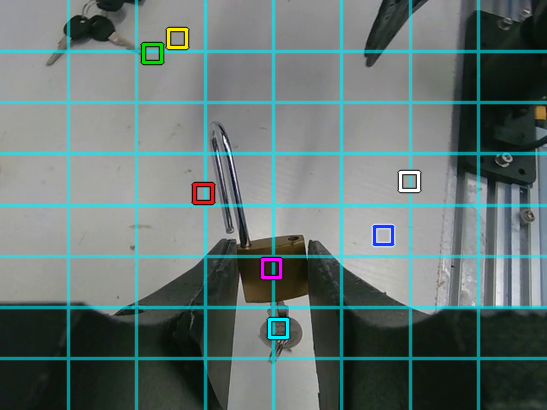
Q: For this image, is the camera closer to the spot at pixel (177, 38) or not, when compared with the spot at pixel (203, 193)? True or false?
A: False.
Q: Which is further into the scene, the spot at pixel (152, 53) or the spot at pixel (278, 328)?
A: The spot at pixel (152, 53).
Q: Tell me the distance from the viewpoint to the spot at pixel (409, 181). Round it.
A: Approximately 11 in.
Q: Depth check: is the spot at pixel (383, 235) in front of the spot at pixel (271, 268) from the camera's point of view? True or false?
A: False.
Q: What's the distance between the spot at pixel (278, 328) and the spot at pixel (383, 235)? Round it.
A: Approximately 6 in.
